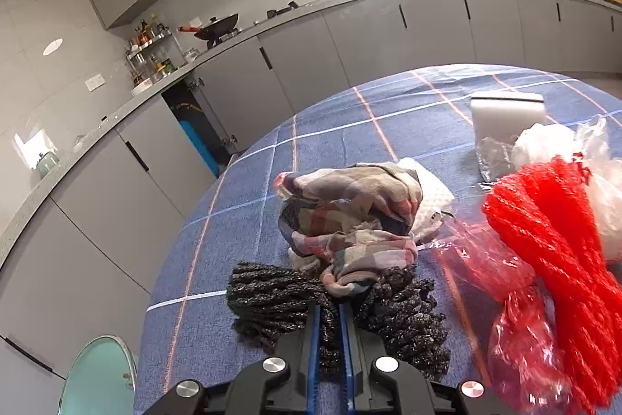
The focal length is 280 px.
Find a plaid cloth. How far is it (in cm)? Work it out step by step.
Location: (348, 220)
Opposite edges: (285, 237), (413, 223)
Size in pixels = √((413 - 285)² + (237 - 223)²) = 129 px
Real size ≈ 6.7 cm
Depth = focal length × real size / size in pixels = 280 × 6.7 / 129 = 14.5 cm
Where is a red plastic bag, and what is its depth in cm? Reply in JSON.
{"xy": [524, 359], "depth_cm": 7.2}
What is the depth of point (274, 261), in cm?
19.1
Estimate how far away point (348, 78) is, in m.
1.436
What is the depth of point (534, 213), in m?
0.079
